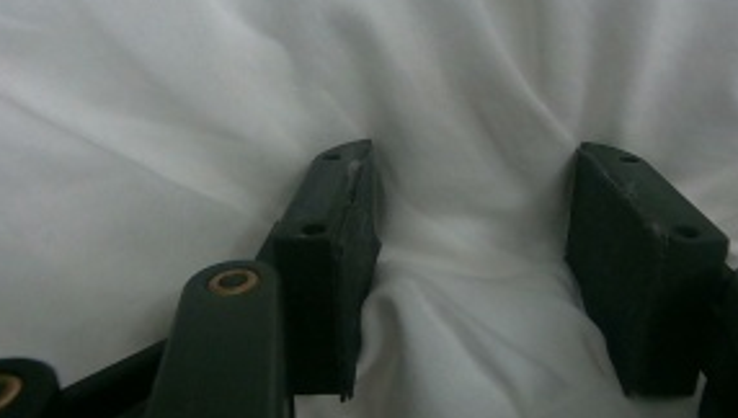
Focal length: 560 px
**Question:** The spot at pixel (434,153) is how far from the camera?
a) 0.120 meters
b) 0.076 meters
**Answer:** a

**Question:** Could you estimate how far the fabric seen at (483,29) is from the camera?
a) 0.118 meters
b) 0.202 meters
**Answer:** a

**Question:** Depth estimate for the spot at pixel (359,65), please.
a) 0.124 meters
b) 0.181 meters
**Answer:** a

